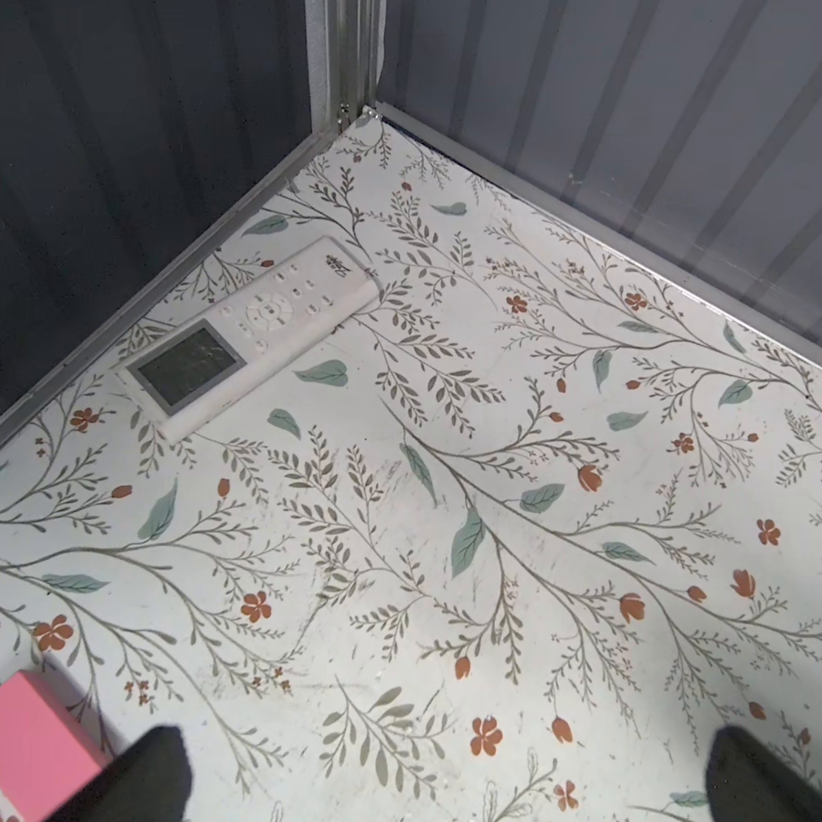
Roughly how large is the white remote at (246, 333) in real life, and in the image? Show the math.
Real span: about 15.3 cm
Edges: (142, 408), (353, 257)
Span in pixels = sqrt((353 - 142)^2 + (408 - 257)^2) = 259 px
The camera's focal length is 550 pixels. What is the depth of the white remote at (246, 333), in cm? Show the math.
Depth = focal length * real span / span in pixels = 550 * 15.3 / 259 = 32.5 cm
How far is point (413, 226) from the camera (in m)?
0.40
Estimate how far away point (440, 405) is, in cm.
34.0
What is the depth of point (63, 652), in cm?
25.2
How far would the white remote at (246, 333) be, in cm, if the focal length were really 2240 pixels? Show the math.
Depth = focal length * real span / span in pixels = 2240 * 15.3 / 259 = 132.3 cm
